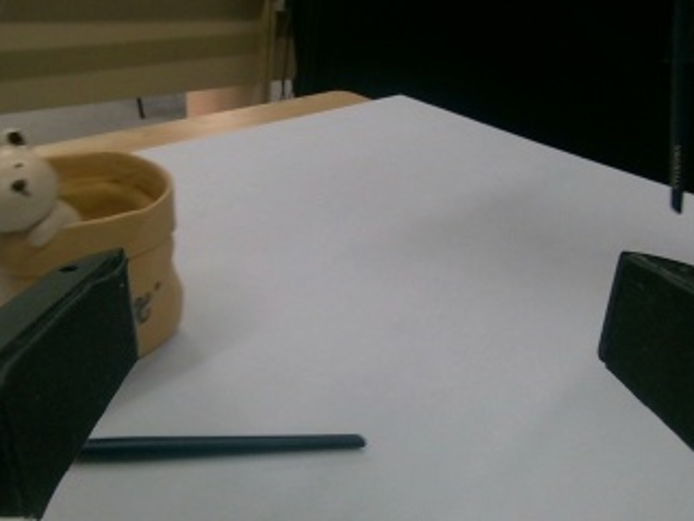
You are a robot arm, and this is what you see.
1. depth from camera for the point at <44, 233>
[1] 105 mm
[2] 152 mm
2
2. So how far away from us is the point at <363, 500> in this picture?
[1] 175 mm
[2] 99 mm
1
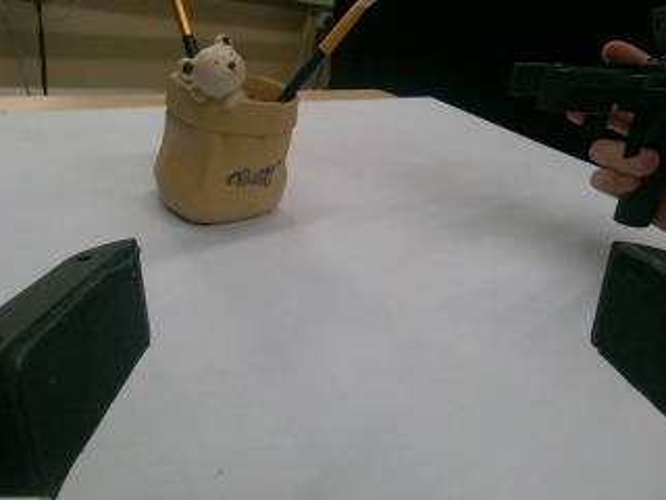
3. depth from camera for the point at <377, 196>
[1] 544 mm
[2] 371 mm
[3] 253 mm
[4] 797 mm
2
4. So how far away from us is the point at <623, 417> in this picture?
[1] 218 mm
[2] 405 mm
1
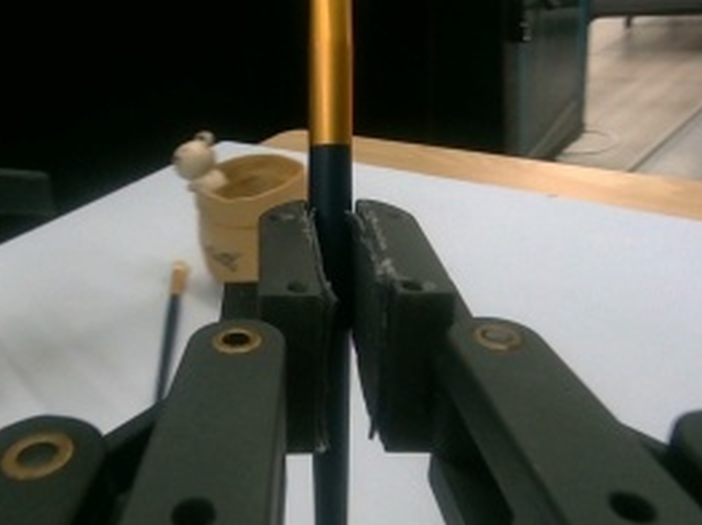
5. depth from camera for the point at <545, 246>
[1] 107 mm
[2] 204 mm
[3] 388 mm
3
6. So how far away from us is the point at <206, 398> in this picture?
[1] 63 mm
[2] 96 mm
1
